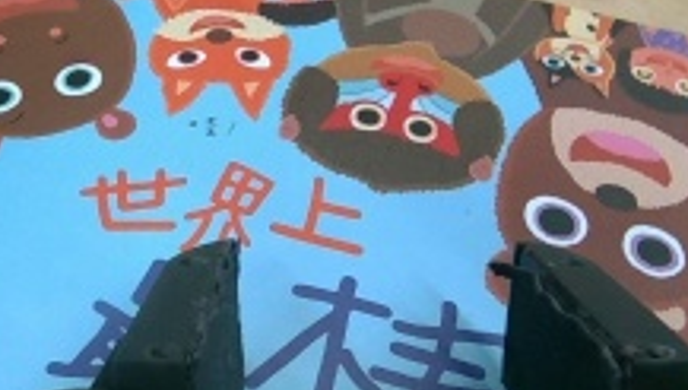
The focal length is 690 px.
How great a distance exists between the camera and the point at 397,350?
0.365ft

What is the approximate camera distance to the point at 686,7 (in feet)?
0.683

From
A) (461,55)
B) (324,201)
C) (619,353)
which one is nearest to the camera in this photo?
(619,353)

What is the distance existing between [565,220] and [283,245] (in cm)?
5.3

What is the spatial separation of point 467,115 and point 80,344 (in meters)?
0.087

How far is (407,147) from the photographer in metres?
0.138

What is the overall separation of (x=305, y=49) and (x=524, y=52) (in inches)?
1.92

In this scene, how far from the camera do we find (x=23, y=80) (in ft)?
0.462

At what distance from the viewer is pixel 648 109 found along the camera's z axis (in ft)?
0.493

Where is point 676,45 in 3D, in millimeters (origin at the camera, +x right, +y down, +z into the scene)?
(76, -34, 163)

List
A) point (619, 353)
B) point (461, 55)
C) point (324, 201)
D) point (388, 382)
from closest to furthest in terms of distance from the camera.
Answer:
point (619, 353), point (388, 382), point (324, 201), point (461, 55)

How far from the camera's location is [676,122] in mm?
148

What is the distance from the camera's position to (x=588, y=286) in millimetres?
81

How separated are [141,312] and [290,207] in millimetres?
55

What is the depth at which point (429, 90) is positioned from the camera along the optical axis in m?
0.148

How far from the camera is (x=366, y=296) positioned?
11.7 cm

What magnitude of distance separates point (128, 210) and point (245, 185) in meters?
0.022

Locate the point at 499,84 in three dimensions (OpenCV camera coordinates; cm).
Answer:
(3.3, -2.3, 15.1)

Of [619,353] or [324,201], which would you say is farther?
[324,201]

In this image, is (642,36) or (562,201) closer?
(562,201)

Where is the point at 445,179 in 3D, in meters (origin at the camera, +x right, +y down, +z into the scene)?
(0.019, -0.003, 0.134)

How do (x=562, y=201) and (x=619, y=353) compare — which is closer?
(x=619, y=353)

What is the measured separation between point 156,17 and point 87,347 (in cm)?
8.0
